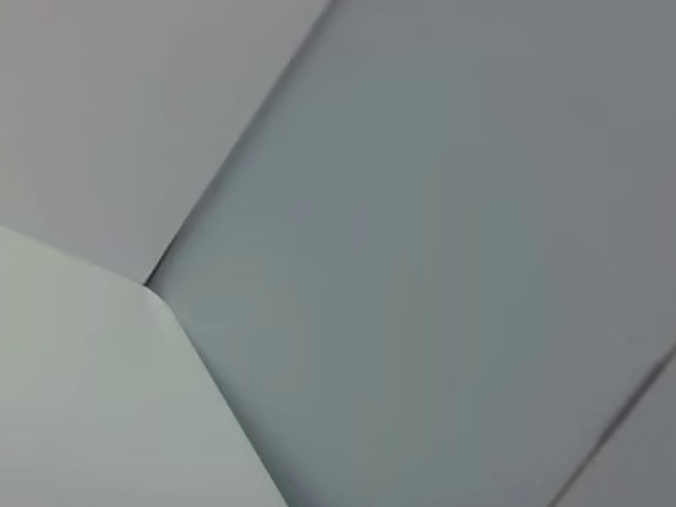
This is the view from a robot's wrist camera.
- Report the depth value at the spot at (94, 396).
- Approximately 67.8 centimetres.
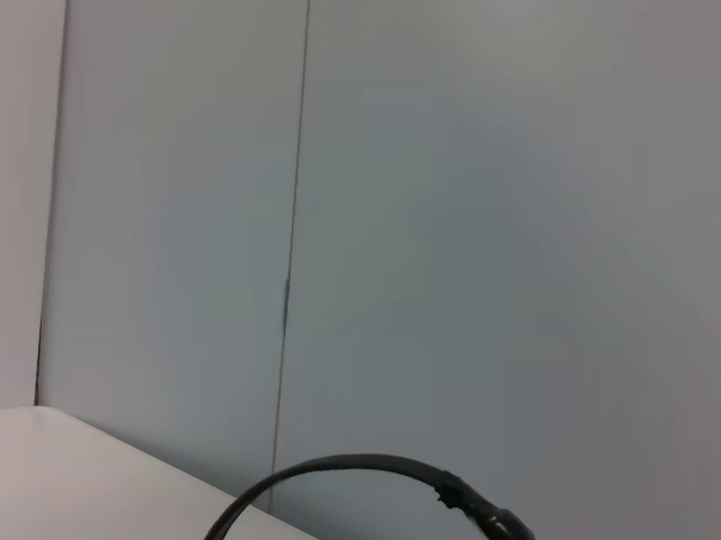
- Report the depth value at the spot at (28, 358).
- Approximately 83.7 centimetres.
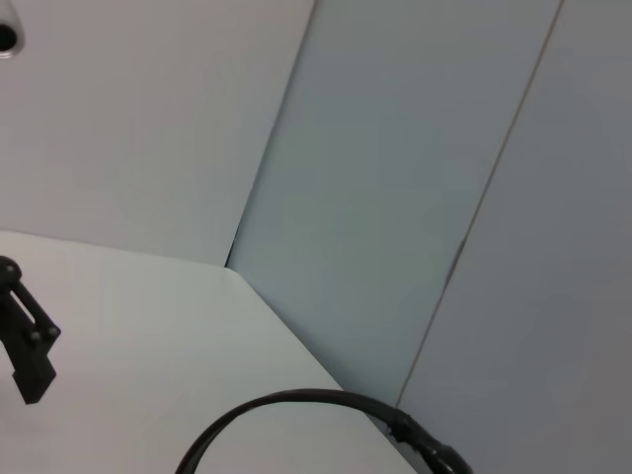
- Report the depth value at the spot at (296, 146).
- Approximately 81.0 centimetres.
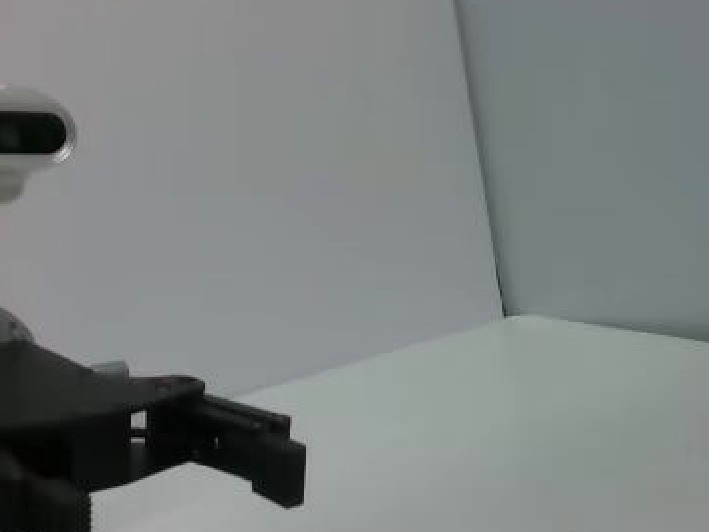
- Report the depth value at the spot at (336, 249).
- Approximately 95.6 centimetres.
